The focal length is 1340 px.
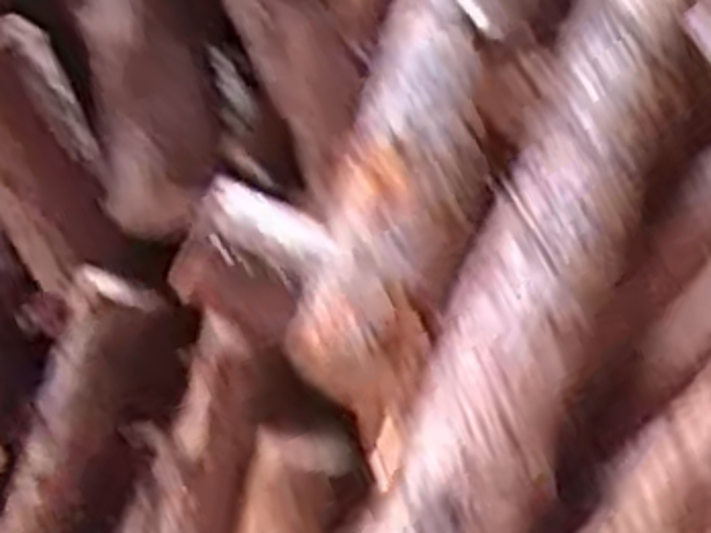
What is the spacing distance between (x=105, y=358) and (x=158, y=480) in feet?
0.470

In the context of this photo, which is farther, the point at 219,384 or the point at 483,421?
the point at 219,384

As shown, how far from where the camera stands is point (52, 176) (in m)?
1.339

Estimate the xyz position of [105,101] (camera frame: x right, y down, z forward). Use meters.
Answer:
(-0.221, -0.147, 1.209)

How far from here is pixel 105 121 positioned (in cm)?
120.9

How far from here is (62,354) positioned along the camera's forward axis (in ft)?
3.988

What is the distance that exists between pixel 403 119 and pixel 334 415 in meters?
0.247

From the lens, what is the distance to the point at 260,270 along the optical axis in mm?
930

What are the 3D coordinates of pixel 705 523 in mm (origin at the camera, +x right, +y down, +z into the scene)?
(185, 136, 694)

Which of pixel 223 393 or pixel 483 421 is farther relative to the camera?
pixel 223 393

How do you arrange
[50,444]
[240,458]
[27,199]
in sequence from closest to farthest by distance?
[240,458]
[50,444]
[27,199]

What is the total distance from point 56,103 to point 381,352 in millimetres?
591

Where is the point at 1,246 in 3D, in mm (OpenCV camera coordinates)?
(-350, -21, 1366)

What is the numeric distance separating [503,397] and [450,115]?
0.202m

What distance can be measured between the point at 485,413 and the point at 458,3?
29.2cm

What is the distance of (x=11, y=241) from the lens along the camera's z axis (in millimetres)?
1362

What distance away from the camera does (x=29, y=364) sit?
4.087 feet

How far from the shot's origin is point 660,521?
721 millimetres

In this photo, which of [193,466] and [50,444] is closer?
[193,466]

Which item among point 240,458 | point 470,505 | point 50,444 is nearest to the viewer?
point 470,505

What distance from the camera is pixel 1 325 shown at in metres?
1.268

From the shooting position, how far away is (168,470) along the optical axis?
43.32 inches

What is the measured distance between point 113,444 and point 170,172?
0.251 m
